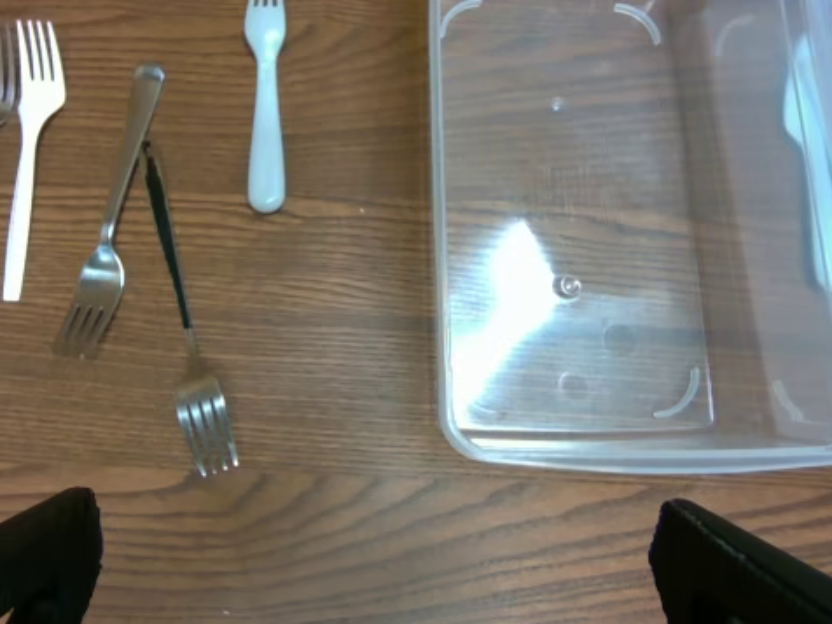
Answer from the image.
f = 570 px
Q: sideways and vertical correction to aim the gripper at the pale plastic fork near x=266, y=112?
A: left by 6.9 centimeters, up by 3.1 centimeters
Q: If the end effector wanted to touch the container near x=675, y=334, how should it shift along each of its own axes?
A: right by 17.5 centimeters, down by 8.4 centimeters, forward by 22.4 centimeters
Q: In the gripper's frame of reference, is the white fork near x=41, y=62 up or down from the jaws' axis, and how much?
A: up by 6.0 centimeters
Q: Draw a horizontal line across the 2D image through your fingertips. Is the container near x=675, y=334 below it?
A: no
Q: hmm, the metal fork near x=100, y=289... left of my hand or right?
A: left
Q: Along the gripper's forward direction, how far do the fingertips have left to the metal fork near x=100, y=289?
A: about 22.5 centimeters
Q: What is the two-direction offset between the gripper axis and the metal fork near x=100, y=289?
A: left by 15.9 centimeters, down by 5.6 centimeters
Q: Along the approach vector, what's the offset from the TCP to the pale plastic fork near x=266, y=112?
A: about 29.7 centimeters
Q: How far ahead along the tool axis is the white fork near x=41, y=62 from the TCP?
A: about 31.2 centimeters
